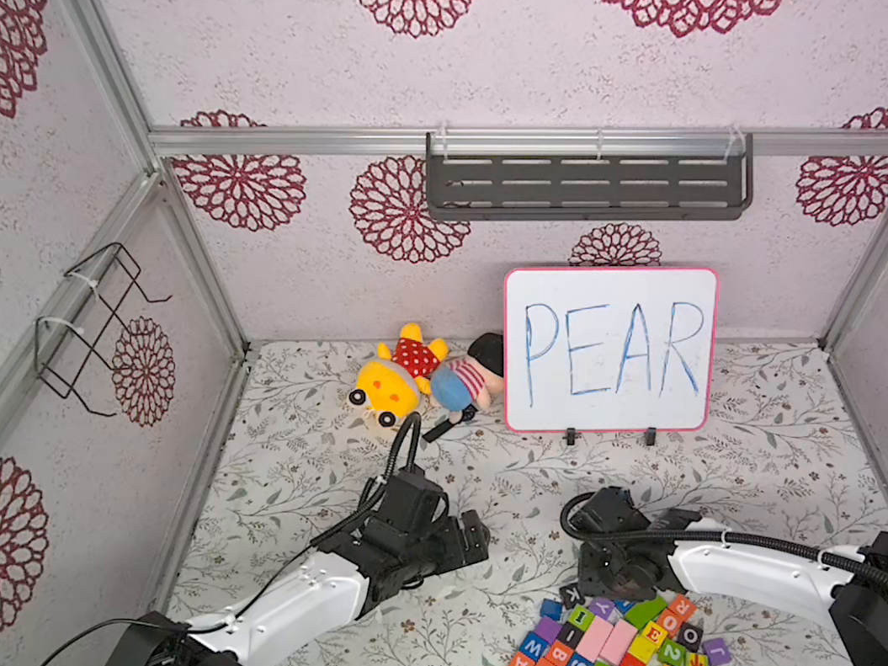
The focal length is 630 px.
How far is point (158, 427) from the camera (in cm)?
101.3
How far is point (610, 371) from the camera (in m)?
1.048
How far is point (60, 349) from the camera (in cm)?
73.8
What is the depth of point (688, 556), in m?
0.611
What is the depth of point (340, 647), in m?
0.868
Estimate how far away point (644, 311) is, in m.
1.026
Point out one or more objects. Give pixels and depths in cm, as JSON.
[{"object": "yellow E block", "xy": [645, 646], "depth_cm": 84.6}, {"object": "pink rectangular block", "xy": [605, 641], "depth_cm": 85.8}, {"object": "blue W block", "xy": [533, 646], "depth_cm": 85.6}, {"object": "orange R block", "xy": [681, 609], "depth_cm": 88.7}, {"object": "pink framed whiteboard", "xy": [586, 348], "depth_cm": 103.4}, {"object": "yellow plush toy", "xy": [390, 386], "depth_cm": 107.6}]
